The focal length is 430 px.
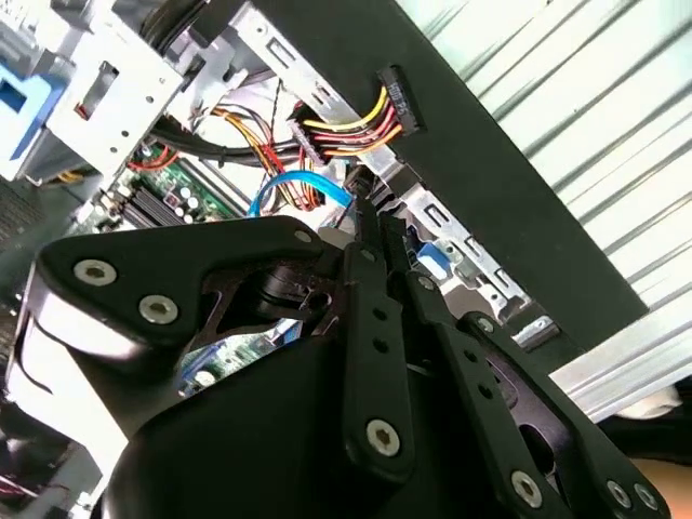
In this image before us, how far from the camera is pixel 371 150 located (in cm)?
17.8

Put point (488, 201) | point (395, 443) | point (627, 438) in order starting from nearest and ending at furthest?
point (395, 443), point (488, 201), point (627, 438)

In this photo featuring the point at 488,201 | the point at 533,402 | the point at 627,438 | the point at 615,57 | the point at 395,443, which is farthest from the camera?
the point at 627,438

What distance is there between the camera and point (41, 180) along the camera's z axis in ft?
0.699

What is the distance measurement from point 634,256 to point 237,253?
39.3 centimetres

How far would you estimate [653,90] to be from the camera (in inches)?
12.33

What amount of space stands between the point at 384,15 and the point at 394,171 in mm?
59

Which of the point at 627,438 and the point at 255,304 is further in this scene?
the point at 627,438

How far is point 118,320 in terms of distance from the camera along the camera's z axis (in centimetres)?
6.5

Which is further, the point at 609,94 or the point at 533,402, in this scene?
the point at 609,94

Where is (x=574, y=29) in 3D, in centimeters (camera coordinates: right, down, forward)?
(16.3, -16.1, 29.9)

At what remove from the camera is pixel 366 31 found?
15.4 cm

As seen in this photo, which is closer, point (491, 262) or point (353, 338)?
point (353, 338)

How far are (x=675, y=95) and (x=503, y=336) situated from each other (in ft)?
1.033

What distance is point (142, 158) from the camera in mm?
332

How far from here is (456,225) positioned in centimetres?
19.0

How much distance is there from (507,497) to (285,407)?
0.037 meters

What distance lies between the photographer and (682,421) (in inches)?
27.09

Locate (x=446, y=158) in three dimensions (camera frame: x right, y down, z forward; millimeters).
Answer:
(41, -40, 172)

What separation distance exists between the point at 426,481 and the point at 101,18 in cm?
19.5

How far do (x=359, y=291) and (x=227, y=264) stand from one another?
0.029m

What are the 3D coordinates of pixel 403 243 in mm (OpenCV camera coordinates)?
(21, -5, 149)

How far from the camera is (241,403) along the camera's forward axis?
6.6 centimetres
